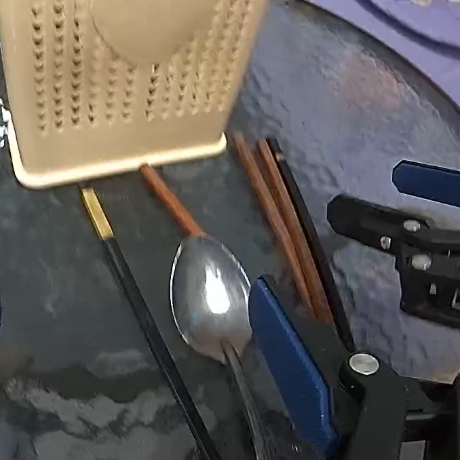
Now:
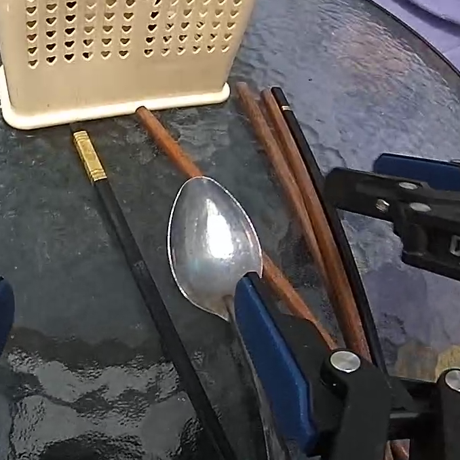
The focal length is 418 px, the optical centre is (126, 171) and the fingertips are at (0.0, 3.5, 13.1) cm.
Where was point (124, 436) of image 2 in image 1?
out of view
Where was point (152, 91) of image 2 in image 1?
[153, 148]
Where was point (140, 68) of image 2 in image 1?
[142, 128]
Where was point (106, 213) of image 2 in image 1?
[113, 267]
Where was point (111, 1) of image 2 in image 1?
[113, 70]
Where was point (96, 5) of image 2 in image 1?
[99, 74]
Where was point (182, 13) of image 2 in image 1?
[179, 76]
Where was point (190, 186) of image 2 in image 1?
[190, 243]
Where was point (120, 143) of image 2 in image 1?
[125, 200]
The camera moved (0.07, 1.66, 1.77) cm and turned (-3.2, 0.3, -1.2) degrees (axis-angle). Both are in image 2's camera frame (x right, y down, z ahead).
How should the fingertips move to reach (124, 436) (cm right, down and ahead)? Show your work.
In image 1: out of view, so can't triangulate
Depth ≈ 12.2 cm
Right of the camera ≈ -0.1 cm
Down from the camera ≈ 9.1 cm
Offset = (right, down, depth) - fingertips = (-0.1, 9.1, 12.2) - (0.0, 3.5, 13.1) = (-0.1, 5.6, -0.9) cm
Between the fingers? no
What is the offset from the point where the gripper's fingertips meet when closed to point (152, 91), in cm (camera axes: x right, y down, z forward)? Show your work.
In image 1: (153, 148)
Lens distortion: small
Corrected for the turn = (153, 148) rotated by (3.2, -0.3, 1.2) degrees = (152, 125)
Parallax in y = 125 - 91 = 34 px
Pixels from centre = 125 - 171 = -46 px
Depth = (focal length · move down - pixels from centre · move ahead) / parallax = (418 · 1.66 - (-46) · 1.77) / 34 = (693.88 - (-81.42)) / 34 = 775.3 / 34 = 22.8 cm
Right of the camera = (x - centre x) · depth / focal length = (152 - 126) · 22.8 / 418 = 1.4 cm
Down from the camera = (y - centre y) · depth / focal length = (91 - 171) · 22.8 / 418 = -4.4 cm
Offset = (right, down, depth) - fingertips = (1.4, -4.4, 22.8) - (0.0, 3.5, 13.1) = (1.4, -7.9, 9.7) cm
Between the fingers? no
